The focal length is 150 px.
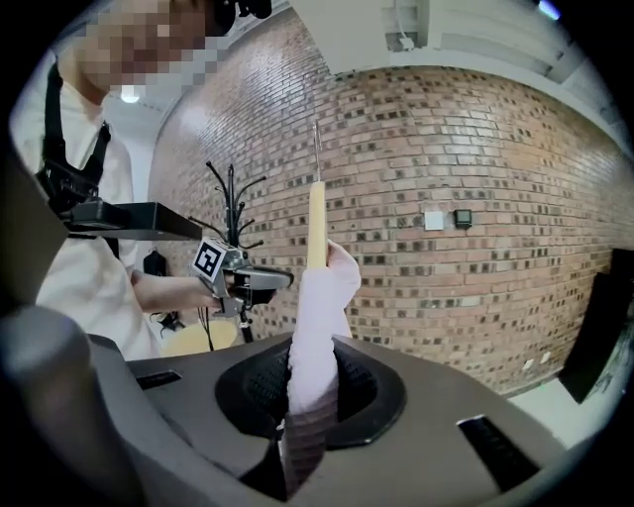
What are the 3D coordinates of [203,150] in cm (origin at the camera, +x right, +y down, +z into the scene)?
(-133.8, -120.3, 127.6)

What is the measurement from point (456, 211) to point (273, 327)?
4.705 feet

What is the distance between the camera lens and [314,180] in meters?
0.847

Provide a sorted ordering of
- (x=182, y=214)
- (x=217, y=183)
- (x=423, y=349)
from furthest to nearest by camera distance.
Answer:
1. (x=182, y=214)
2. (x=217, y=183)
3. (x=423, y=349)

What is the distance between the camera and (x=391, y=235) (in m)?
0.728

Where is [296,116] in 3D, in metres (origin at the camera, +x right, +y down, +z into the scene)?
(-0.155, -0.963, 0.827)

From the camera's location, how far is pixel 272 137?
91.6 centimetres

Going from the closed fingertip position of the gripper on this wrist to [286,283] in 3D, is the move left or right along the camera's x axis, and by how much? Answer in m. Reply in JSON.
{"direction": "left", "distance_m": 0.054}

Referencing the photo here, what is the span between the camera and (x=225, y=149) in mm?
1120

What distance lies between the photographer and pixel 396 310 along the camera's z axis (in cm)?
75.9

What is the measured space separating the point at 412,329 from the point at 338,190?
908mm

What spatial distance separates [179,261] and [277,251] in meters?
1.866

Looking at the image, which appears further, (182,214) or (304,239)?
(182,214)

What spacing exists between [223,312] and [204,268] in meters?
0.100

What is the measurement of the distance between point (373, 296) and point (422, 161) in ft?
2.550

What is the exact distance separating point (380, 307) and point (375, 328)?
0.471 feet

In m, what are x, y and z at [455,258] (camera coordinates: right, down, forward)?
(0.702, 0.028, 0.614)

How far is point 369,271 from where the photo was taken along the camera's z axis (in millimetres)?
793

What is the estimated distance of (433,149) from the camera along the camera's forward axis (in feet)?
1.894

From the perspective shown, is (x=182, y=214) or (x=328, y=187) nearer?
(x=328, y=187)

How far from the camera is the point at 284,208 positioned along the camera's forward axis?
37.22 inches

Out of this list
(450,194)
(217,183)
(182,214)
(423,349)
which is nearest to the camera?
(450,194)

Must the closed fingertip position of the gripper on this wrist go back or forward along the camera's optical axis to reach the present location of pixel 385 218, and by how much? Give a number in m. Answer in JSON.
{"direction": "forward", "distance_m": 0.622}

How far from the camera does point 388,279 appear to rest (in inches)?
29.94

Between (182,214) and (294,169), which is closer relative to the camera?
(294,169)

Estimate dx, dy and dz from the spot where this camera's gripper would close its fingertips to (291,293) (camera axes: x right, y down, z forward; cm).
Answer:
(-17.9, 22.4, 89.7)

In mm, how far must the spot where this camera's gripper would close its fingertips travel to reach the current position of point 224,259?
228
